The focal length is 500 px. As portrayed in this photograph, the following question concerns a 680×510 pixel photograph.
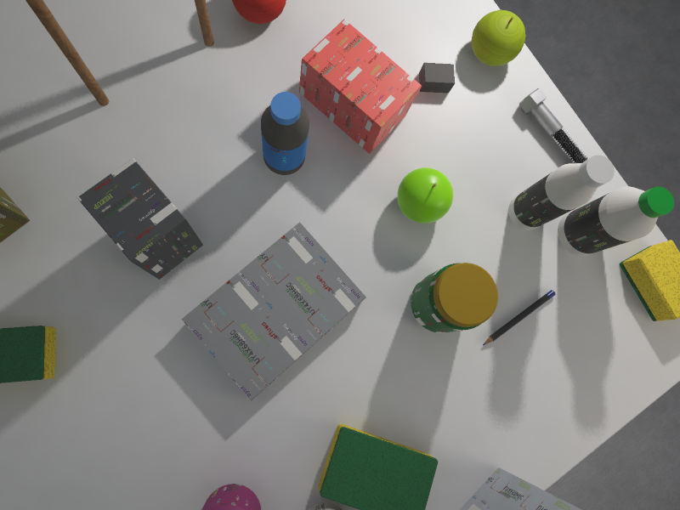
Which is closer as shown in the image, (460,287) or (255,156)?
(460,287)

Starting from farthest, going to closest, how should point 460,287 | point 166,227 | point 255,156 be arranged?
point 255,156, point 460,287, point 166,227

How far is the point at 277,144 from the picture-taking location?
53.0cm

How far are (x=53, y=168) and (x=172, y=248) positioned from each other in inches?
7.84

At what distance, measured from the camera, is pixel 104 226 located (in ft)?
1.52

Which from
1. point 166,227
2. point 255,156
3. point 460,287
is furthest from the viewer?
point 255,156

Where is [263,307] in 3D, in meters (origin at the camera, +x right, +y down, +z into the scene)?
(-0.085, 0.058, 0.556)

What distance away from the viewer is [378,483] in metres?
0.53

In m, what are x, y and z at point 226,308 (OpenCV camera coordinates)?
(-0.126, 0.059, 0.551)

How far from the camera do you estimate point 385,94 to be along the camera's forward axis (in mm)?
572

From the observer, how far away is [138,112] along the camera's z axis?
61.1 cm

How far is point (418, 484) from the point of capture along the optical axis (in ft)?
1.76

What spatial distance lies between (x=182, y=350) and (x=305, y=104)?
340mm

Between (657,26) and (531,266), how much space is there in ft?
4.66

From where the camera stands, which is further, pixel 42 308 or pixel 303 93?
pixel 303 93

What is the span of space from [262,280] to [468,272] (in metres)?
0.23

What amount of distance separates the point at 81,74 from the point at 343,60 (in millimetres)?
288

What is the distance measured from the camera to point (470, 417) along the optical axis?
58.7cm

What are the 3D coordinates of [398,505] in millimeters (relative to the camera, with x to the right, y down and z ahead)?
(62, 266, 529)

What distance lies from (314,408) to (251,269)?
0.574 feet

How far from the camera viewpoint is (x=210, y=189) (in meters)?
0.60

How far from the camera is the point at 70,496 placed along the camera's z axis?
521mm
